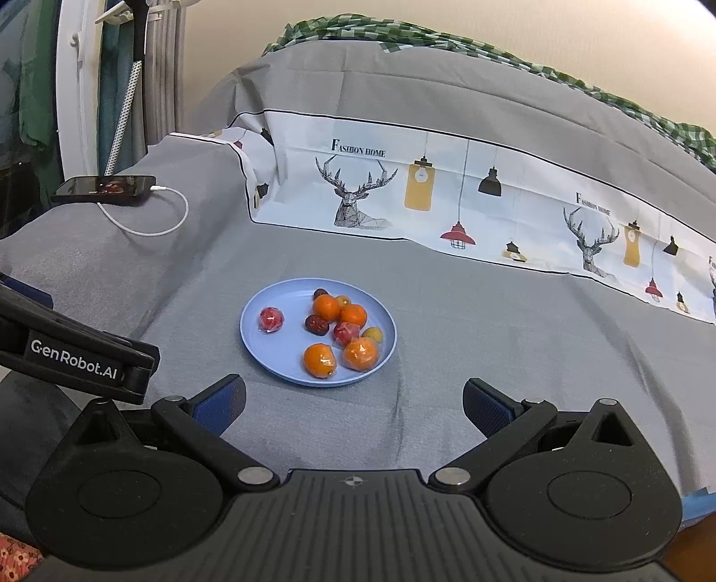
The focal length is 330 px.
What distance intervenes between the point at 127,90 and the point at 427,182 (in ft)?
2.65

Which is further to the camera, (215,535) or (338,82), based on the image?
(338,82)

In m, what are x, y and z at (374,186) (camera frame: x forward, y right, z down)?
(0.744, 0.044, -0.267)

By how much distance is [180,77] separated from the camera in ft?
2.77

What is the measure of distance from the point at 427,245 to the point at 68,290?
632 mm

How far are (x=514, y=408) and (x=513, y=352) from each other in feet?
1.32

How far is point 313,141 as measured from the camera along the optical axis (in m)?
0.72

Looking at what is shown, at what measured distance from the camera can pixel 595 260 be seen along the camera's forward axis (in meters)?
0.69

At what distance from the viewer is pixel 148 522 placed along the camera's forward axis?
0.126 ft

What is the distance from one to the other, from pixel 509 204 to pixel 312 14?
2.536 ft

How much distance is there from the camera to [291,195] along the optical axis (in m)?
0.74

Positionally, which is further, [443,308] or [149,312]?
[443,308]

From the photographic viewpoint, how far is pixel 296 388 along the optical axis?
36.4cm

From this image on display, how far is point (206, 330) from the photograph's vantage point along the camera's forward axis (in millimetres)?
417

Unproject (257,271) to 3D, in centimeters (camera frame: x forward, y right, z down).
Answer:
(54.1, -16.3, -4.9)

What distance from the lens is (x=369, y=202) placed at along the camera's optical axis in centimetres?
74.0

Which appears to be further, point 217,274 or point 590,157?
point 590,157
